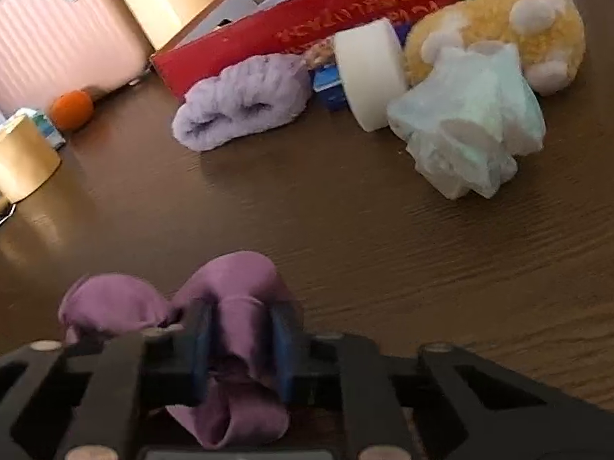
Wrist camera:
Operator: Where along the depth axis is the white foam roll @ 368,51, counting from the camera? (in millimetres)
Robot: 254 millimetres.
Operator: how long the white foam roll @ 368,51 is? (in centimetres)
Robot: 5.5 centimetres.
